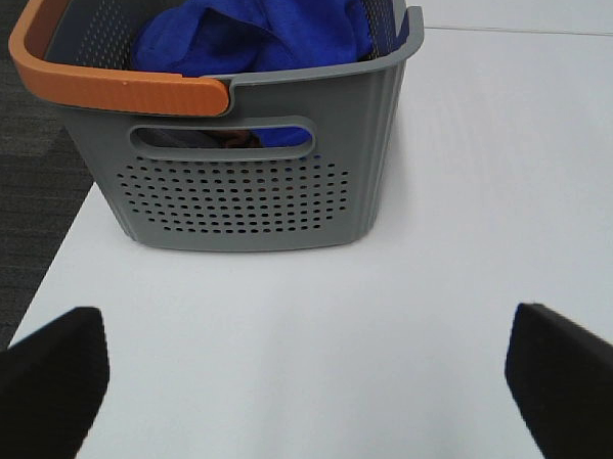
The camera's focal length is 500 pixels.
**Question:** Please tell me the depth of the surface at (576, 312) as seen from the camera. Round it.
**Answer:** Its depth is about 0.41 metres.

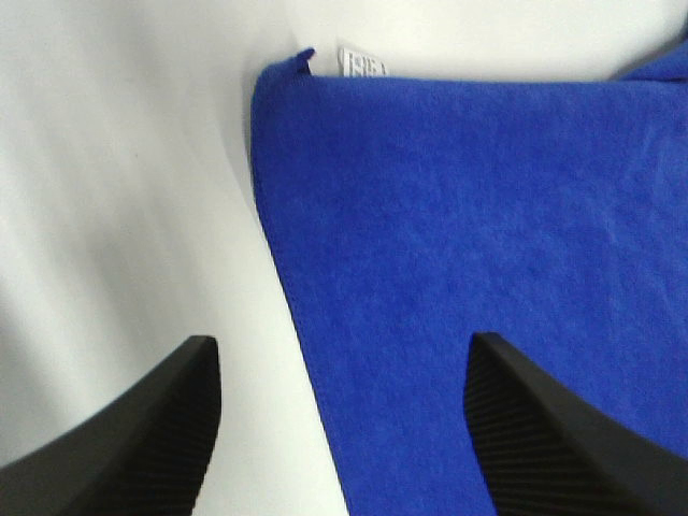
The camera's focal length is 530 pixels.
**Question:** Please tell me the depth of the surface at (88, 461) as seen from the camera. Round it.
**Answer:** Its depth is about 0.07 metres.

